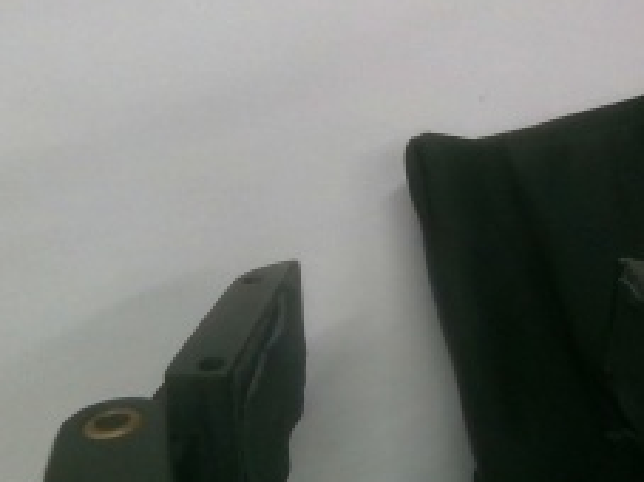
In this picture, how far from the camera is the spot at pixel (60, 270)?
Around 12.8 centimeters.
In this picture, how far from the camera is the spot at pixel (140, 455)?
Around 6.4 centimeters.
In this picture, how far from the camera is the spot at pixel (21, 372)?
Around 11.7 centimeters.
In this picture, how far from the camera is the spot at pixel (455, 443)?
Around 11.0 centimeters.
